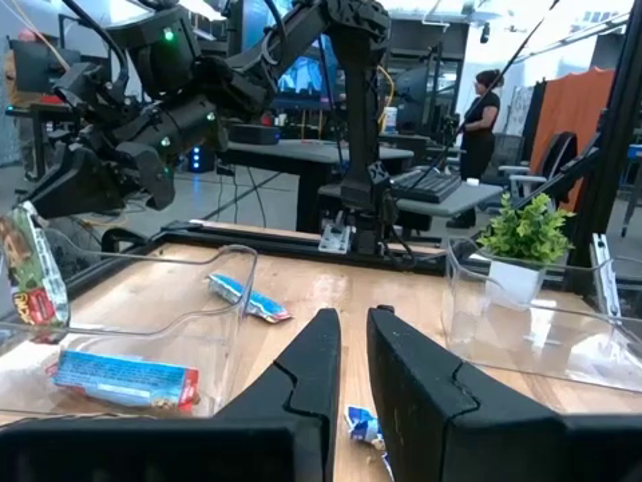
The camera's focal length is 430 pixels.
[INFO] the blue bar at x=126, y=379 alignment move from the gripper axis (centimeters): 16.4 left, then 17.3 down
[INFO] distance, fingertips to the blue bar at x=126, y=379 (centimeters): 31.3
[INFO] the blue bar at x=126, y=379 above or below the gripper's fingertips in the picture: below
